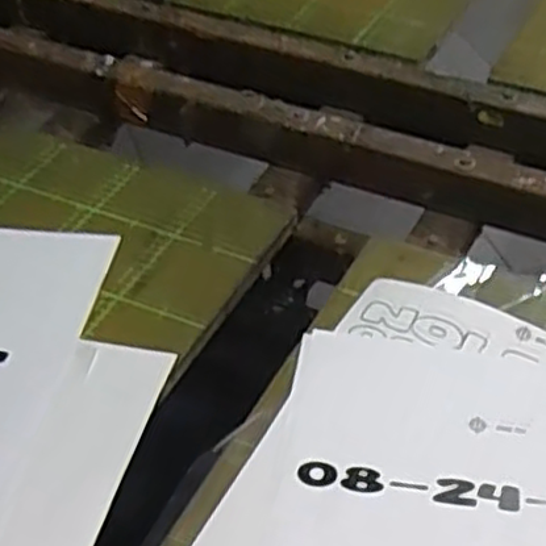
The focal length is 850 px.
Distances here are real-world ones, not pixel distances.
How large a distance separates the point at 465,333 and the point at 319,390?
147 millimetres

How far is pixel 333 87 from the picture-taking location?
1.063 metres

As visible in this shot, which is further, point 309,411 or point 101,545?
point 309,411

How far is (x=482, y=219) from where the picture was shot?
2.971 feet

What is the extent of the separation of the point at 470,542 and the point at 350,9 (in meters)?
0.825

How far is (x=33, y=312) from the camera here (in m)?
0.828

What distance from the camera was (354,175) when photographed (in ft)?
3.144

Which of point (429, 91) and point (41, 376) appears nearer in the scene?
point (41, 376)

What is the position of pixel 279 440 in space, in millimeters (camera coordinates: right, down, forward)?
(5, 139, 695)

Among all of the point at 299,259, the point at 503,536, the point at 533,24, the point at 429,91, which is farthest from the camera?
the point at 533,24

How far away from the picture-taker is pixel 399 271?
0.857 meters

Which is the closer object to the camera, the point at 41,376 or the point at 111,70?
the point at 41,376

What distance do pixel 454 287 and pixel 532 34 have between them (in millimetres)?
492

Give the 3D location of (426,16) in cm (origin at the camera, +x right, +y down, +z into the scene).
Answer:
(21.0, -34.1, 120.3)

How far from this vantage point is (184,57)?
45.65 inches

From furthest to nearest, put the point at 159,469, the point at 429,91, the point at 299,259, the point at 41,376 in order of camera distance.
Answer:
the point at 429,91 > the point at 299,259 > the point at 41,376 > the point at 159,469

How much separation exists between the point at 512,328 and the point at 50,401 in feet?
1.366

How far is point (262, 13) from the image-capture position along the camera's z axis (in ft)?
4.018

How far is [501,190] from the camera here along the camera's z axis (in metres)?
0.879

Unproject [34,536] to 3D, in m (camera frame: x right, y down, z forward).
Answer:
(-0.181, 0.201, 0.640)

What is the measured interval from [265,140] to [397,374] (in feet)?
1.170

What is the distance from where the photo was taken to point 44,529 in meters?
0.644

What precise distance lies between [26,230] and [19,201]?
0.058m
